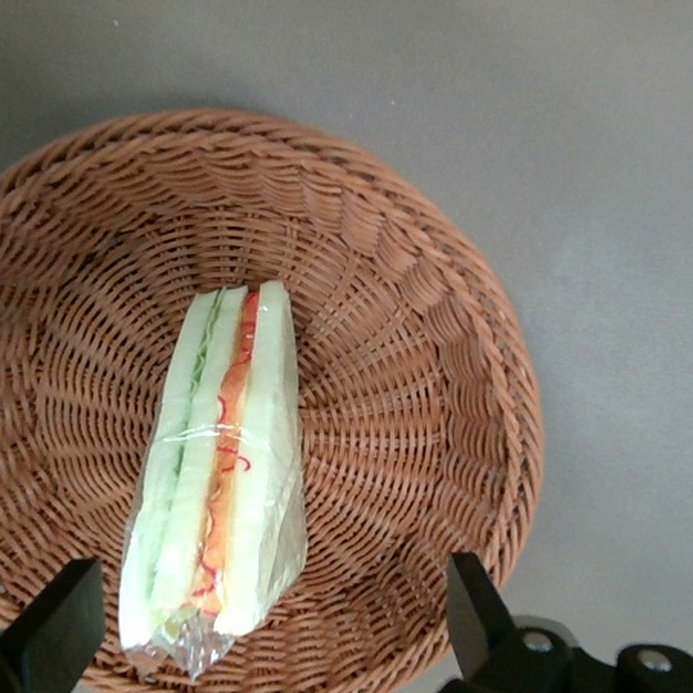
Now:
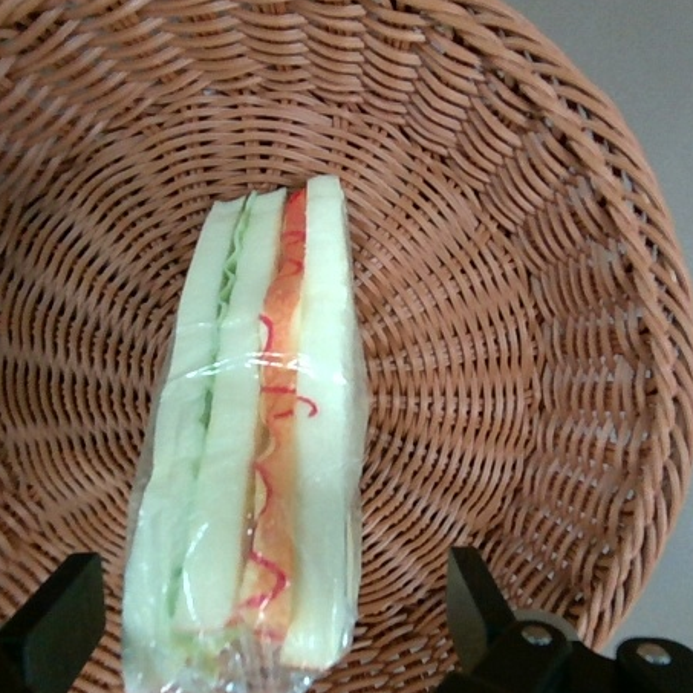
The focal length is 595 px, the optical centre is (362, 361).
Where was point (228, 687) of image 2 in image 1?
[180, 643]
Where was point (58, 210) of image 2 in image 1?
[84, 291]
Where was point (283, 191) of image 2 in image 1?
[245, 289]
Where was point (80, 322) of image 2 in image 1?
[101, 373]
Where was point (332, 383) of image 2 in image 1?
[262, 448]
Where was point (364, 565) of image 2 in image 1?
[311, 557]
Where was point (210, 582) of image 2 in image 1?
[172, 580]
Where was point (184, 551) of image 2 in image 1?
[157, 560]
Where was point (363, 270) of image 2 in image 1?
[305, 344]
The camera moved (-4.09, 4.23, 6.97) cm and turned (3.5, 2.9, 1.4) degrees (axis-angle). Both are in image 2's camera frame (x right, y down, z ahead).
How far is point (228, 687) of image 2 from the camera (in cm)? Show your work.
Match in image 1: (180, 643)
Lens distortion: small
Without the rotation = (180, 643) rotated by (-3.5, -2.9, -1.4) degrees = (148, 699)
Parallax in x = 148 - 228 = -80 px
Pixels from centre = 148 - 362 = -214 px
Depth = (focal length · move right - pixels from centre · move ahead) / parallax = (595 · (-4.09) - (-214) · 6.97) / (-80) = (-2433.55 - (-1491.58)) / (-80) = -941.97 / (-80) = 11.8 cm
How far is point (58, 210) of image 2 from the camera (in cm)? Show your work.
Match in image 1: (84, 291)
Lens distortion: small
Without the rotation = (84, 291) rotated by (-3.5, -2.9, -1.4) degrees = (47, 334)
Parallax in y = 334 - 210 = 124 px
Pixels from centre = 334 - 361 = -27 px
Depth = (focal length · move down - pixels from centre · move ahead) / parallax = (595 · 4.23 - (-27) · 6.97) / 124 = (2516.85 - (-188.19)) / 124 = 2705.04 / 124 = 21.8 cm
